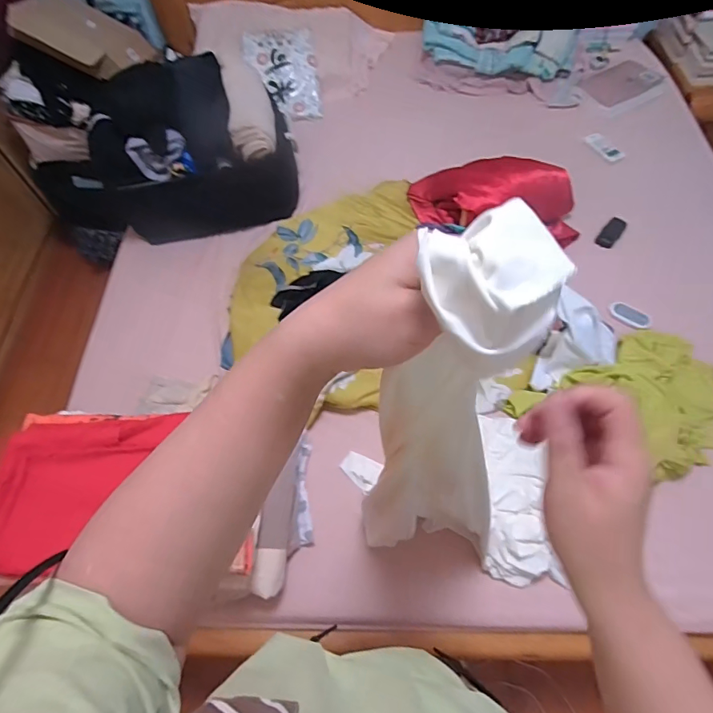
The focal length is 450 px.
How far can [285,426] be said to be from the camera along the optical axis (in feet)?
0.904

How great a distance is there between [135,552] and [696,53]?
2116 millimetres

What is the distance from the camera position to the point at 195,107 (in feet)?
3.501

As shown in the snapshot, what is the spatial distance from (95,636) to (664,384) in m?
1.102

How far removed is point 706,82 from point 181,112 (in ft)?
5.559

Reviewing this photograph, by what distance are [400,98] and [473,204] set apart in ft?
2.371

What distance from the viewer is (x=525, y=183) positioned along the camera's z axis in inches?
44.66

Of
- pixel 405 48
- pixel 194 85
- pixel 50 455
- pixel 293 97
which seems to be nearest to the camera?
pixel 50 455

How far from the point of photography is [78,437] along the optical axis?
28.97 inches

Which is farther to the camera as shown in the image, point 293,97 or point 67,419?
point 293,97

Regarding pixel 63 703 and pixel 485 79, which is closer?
pixel 63 703

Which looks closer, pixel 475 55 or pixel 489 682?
pixel 489 682

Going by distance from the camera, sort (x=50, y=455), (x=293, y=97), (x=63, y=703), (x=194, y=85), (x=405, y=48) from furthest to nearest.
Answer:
(x=405, y=48) > (x=293, y=97) > (x=194, y=85) > (x=50, y=455) > (x=63, y=703)

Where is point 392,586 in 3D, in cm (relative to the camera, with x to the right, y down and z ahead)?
(7.0, 44.0, 86.2)

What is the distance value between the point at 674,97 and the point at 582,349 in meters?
1.067

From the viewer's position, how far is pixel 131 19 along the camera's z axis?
1701 mm

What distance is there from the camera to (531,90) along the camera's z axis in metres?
1.496

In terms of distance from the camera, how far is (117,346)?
1.144 meters

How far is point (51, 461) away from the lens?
712 mm

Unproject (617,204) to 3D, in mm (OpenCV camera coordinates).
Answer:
(713, -415, 1230)

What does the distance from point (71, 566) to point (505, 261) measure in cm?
29.9

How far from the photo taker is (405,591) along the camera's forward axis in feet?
2.811

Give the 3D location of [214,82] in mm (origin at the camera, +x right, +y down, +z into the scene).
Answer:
(-355, -684, 1122)
